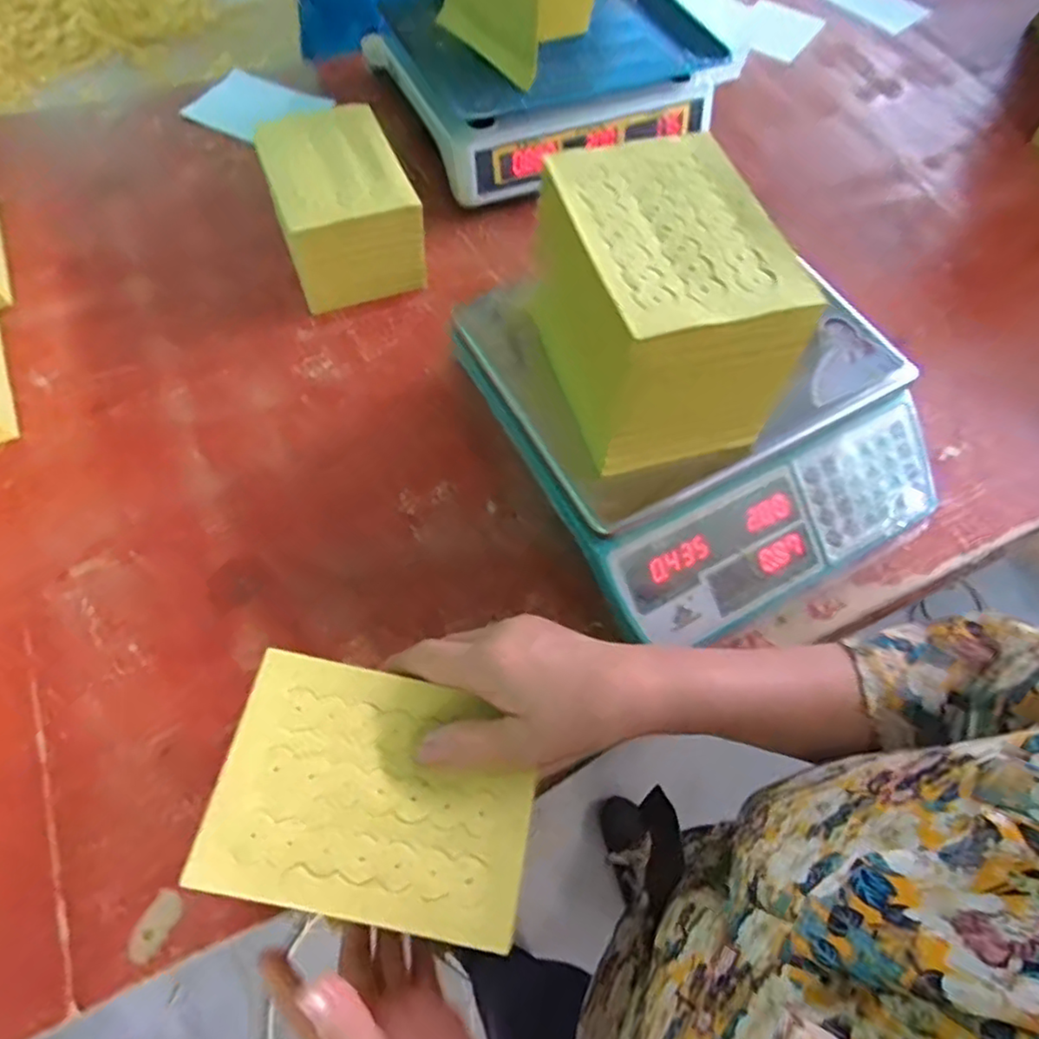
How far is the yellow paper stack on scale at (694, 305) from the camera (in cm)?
41.4
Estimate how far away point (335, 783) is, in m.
0.315
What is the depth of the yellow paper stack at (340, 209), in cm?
59.8
